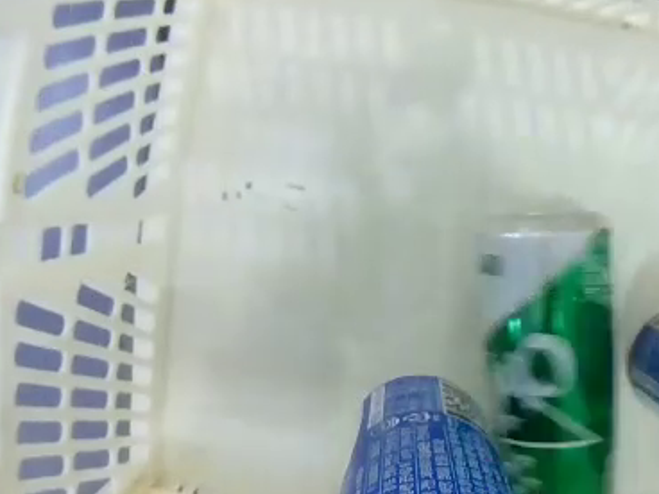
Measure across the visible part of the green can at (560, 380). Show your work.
Physical size ≈ 4.2 cm
Opposite edges: (494, 382), (612, 379)
Size in pixels = √((612 − 494)² + (382 − 379)²) = 118 px
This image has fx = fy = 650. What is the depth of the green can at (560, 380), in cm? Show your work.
Distance = focal length × physical size ÷ size in pixels = 650 × 4.2 ÷ 118 = 23.1 cm
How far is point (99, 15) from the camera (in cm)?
16.6
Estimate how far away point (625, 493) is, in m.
0.290
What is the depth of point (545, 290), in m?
0.214
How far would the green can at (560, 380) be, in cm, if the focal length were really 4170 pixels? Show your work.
Distance = focal length × physical size ÷ size in pixels = 4170 × 4.2 ÷ 118 = 148.4 cm
